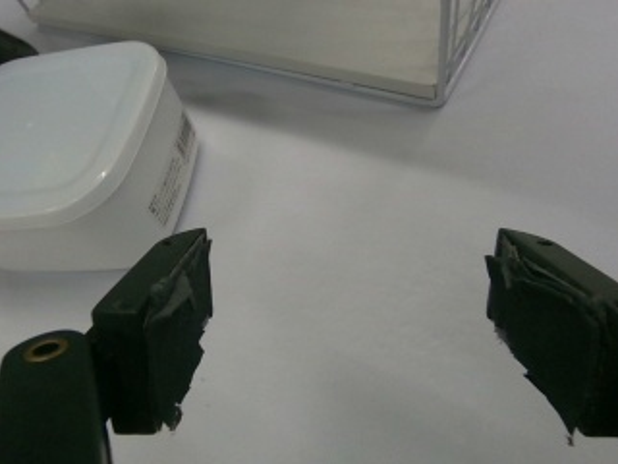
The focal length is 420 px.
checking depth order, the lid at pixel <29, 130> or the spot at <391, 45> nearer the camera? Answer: The lid at pixel <29, 130> is the nearer one.
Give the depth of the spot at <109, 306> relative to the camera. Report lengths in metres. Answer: 0.068 metres or so.
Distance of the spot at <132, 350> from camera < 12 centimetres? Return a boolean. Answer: true
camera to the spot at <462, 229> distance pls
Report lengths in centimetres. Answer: About 19.7 centimetres from the camera.
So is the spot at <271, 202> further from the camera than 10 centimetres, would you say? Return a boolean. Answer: true
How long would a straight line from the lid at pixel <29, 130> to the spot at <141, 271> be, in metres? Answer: 0.168 metres or so.
